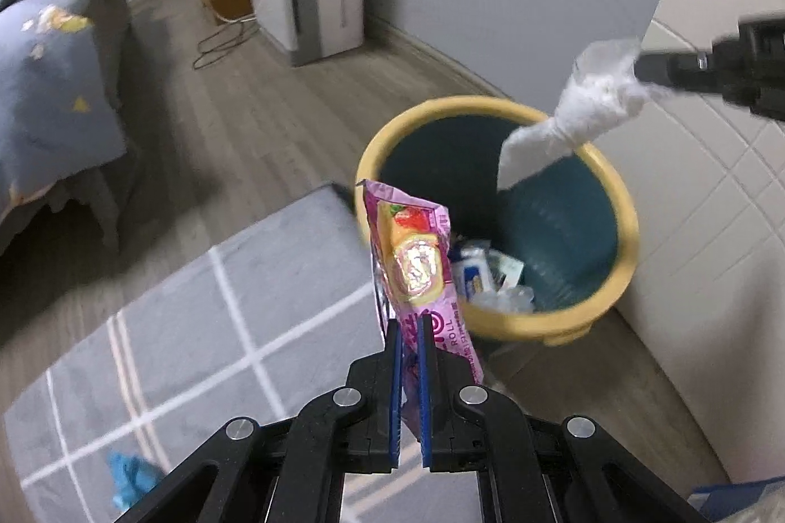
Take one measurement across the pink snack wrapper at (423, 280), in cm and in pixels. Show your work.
Real size ≈ 2.8 cm
Opposite edges: (384, 289), (451, 275)
Size in pixels = √((451 − 384)² + (289 − 275)²) = 68 px
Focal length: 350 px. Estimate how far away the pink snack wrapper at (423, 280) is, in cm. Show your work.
Depth = focal length × real size ÷ size in pixels = 350 × 2.8 ÷ 68 = 14.4 cm
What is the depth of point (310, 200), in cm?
30.2
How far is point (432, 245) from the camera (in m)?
0.148
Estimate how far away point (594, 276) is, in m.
0.308
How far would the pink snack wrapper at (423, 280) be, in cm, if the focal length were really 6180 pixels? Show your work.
Depth = focal length × real size ÷ size in pixels = 6180 × 2.8 ÷ 68 = 254.5 cm
